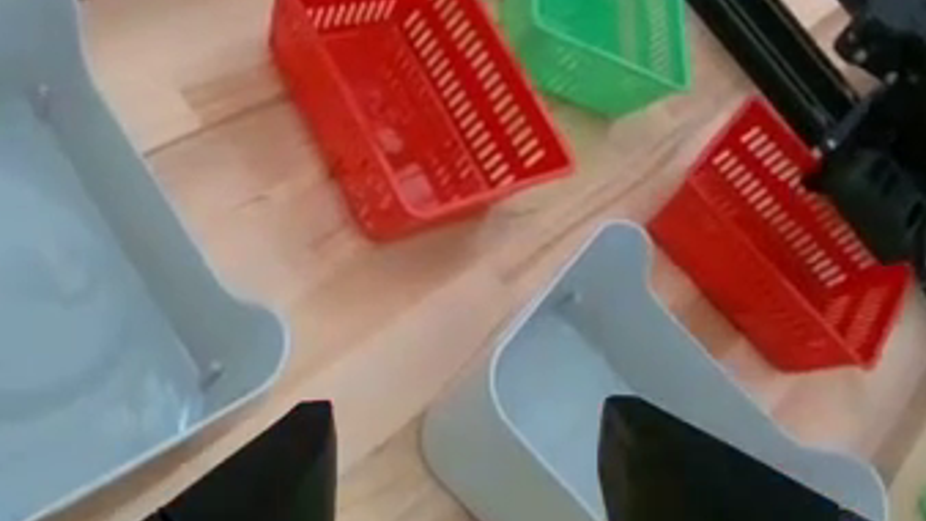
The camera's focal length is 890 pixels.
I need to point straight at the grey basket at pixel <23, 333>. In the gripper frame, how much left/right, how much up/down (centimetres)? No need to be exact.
It's 16 centimetres to the left and 8 centimetres down.
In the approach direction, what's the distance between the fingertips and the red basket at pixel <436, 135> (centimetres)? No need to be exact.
The red basket at pixel <436, 135>: 40 centimetres.
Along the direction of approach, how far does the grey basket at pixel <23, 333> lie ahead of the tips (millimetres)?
About 231 millimetres along the axis.
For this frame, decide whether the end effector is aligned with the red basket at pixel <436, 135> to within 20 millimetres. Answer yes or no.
no
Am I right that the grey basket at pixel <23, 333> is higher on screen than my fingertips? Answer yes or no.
Yes.
